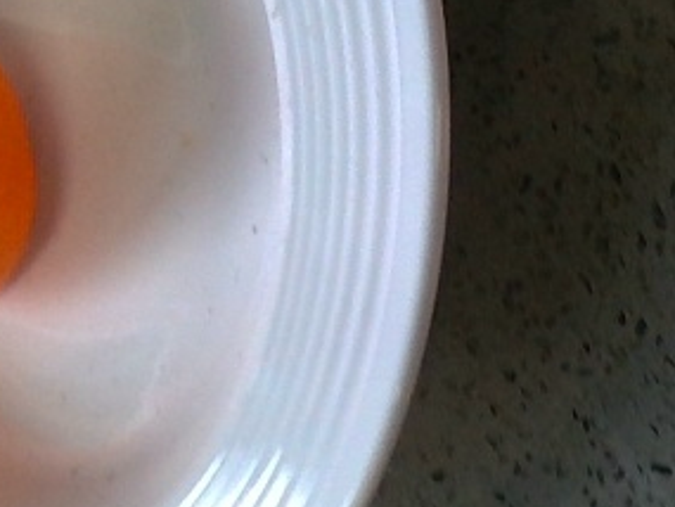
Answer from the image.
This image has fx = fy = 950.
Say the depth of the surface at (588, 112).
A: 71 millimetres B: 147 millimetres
B
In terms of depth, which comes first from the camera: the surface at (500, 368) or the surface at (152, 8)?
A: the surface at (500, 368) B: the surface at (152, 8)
A
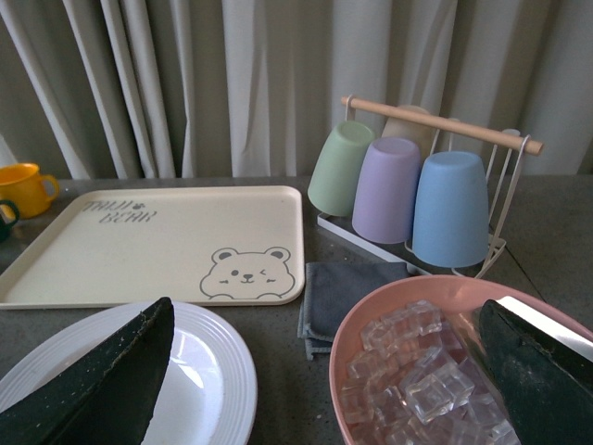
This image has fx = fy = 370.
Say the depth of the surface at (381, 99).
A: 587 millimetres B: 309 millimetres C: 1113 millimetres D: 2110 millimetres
A
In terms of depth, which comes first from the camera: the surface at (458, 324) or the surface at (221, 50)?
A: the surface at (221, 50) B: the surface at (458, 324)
B
